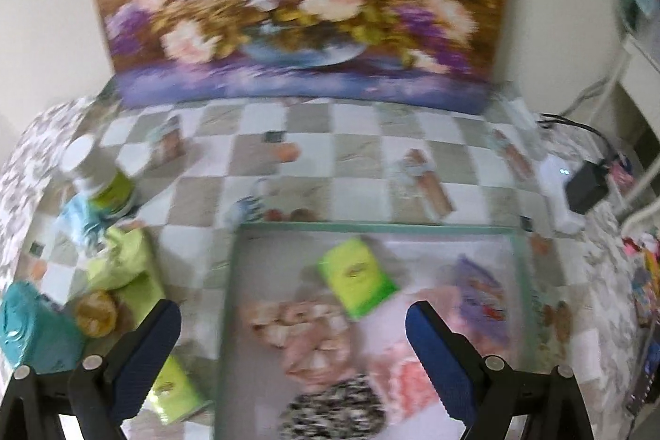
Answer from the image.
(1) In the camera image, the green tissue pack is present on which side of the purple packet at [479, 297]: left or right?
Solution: left
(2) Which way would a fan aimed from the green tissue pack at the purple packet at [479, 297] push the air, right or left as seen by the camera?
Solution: right
